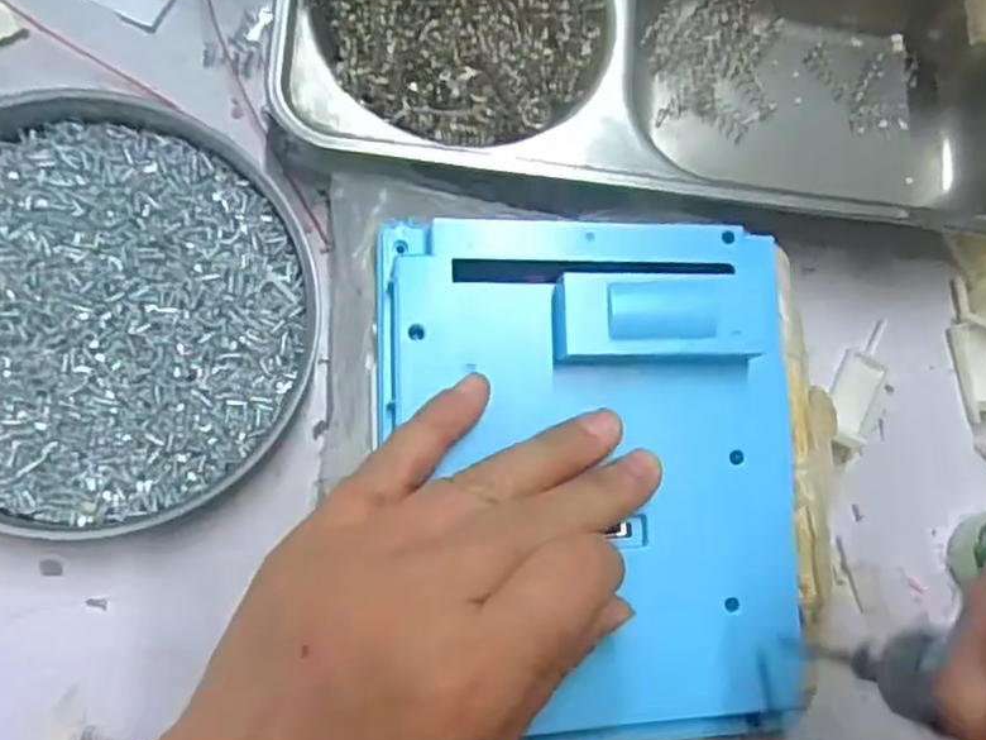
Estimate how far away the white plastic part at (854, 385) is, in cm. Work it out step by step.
Edges: (876, 321), (856, 451)
Real size: about 5.2 cm
Size in the image = sqrt((876 - 856)^2 + (451 - 321)^2) = 132 px
Focal length: about 820 px
Depth = focal length * real size / size in the image = 820 * 5.2 / 132 = 32.3 cm
